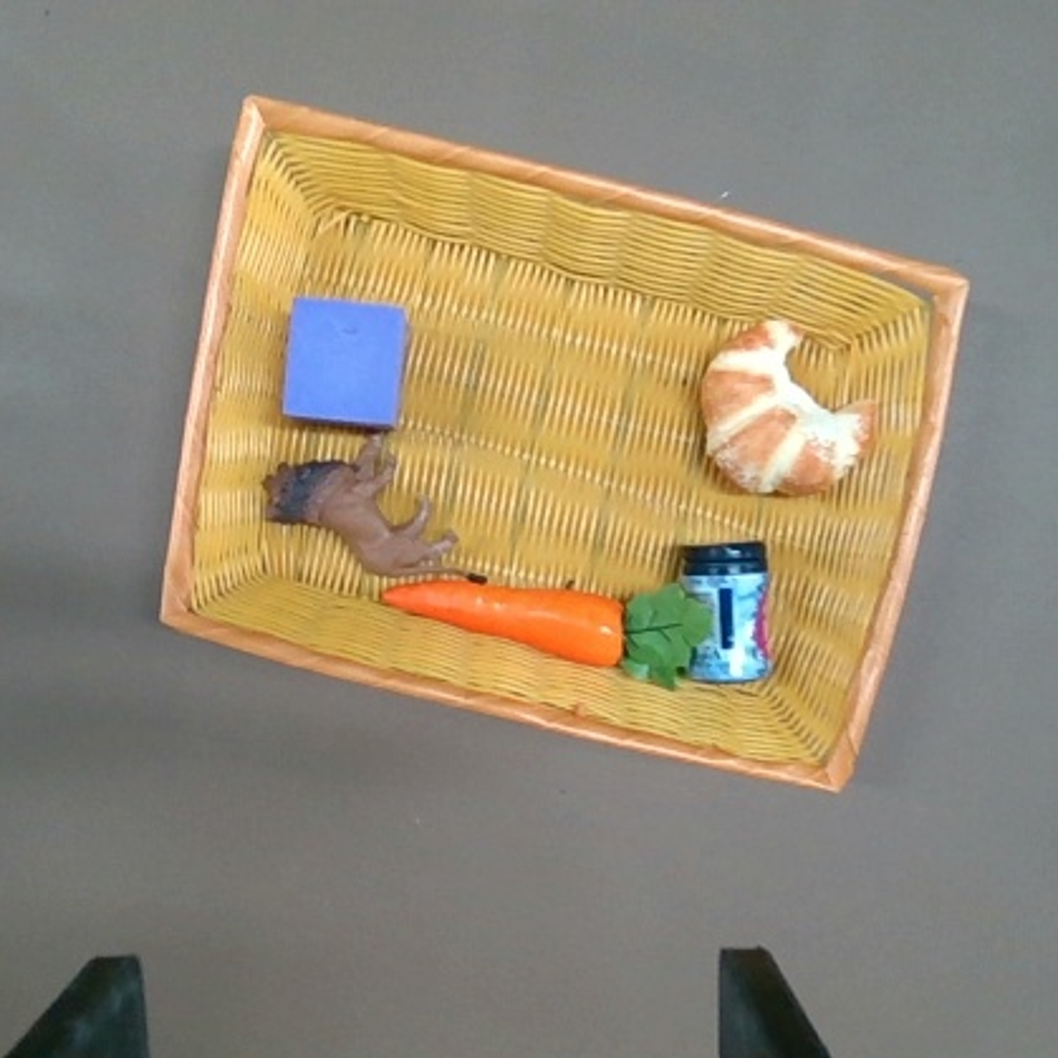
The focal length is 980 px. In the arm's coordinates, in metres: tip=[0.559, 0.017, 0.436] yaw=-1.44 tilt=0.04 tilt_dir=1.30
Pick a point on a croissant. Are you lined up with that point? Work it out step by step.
Croissant: at (773, 440)
Going straight down, the gripper lands at: (503, 643)
Error right in the image ≈ 0.149 m
Error up in the image ≈ 0.114 m
Image right, in the arm's axes = (cos(yaw), sin(yaw)) = (cos(-1.44), sin(-1.44)) = (0.130, -0.991)
Image up, in the arm's axes = (-sin(yaw), cos(yaw)) = (0.991, 0.130)
Move = error right × image right + error up × image up = 0.149 × (0.130, -0.991) + 0.114 × (0.991, 0.130) = (0.132, -0.133) m
Target = tip + move = (0.559, 0.017) + (0.132, -0.133) = (0.691, -0.116) m
Length of the move = √(0.132² + (-0.133)²) = 0.187 m
Lined up (within 0.02 m)? 0.187 ≥ 0.02, so no
